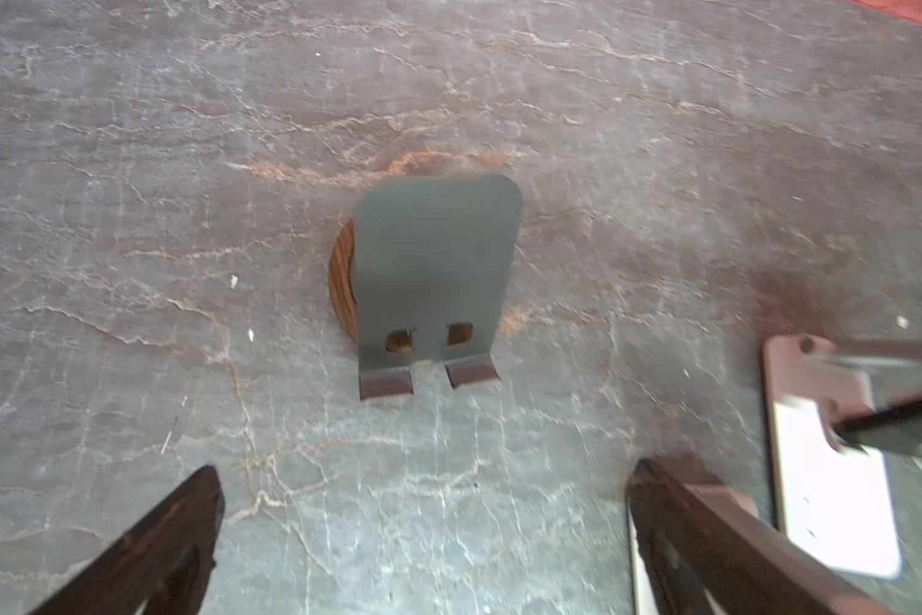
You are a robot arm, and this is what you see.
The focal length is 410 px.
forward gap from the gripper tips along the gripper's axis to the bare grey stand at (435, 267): 9.1 cm.
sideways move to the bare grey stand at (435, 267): Right: 0.6 cm.
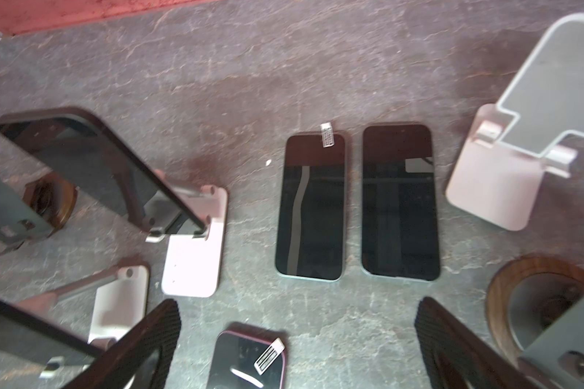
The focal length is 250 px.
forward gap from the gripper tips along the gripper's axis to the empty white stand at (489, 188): 13.5 cm.
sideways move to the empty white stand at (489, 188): Right: 18.4 cm.
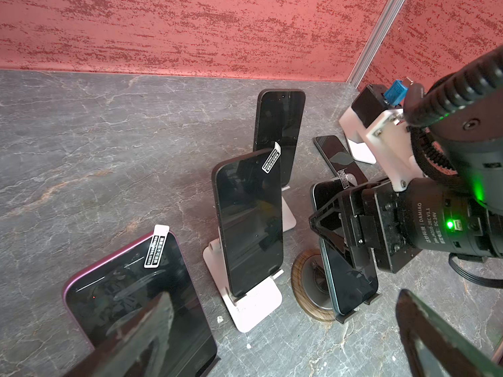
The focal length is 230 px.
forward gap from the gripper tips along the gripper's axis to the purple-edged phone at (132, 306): 4.6 cm.
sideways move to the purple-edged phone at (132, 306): Left: 10.9 cm.
